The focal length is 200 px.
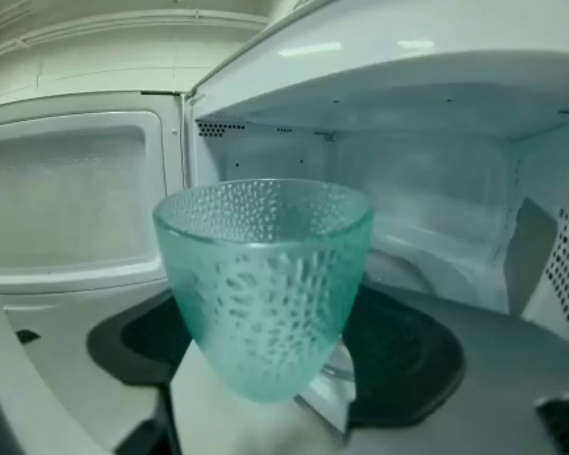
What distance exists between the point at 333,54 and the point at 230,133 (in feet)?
0.582

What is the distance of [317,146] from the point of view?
32.1 centimetres

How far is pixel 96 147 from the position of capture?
13.8 cm

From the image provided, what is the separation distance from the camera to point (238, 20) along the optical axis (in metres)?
1.659

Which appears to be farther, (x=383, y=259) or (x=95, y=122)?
(x=383, y=259)

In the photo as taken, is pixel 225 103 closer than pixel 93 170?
Yes

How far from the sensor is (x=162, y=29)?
160.5 centimetres

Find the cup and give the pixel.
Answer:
(264, 279)

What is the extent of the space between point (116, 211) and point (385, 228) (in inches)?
15.58

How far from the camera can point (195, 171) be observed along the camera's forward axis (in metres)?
0.198

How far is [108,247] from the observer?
0.181m

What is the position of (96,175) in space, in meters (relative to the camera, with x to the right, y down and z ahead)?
(-0.193, -0.044, 0.149)

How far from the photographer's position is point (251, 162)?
0.248 m

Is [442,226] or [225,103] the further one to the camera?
[442,226]

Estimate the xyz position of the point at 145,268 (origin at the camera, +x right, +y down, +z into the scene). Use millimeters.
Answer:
(-164, 56, 209)

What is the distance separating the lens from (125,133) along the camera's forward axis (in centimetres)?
14.7

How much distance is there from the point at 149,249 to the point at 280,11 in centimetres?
265.2

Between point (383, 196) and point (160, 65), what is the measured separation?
3232 mm
